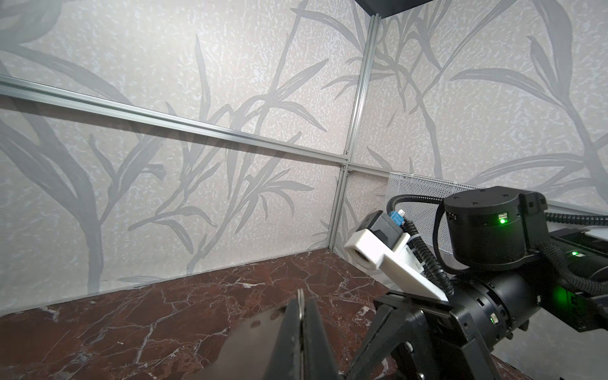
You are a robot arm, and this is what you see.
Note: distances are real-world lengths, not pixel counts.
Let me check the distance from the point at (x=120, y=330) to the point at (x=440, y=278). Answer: 0.546m
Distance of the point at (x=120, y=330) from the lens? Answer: 0.406m
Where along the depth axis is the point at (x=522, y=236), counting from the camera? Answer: 0.186m
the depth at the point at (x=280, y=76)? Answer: 0.696m
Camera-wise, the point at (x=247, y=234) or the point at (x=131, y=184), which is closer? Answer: the point at (x=131, y=184)
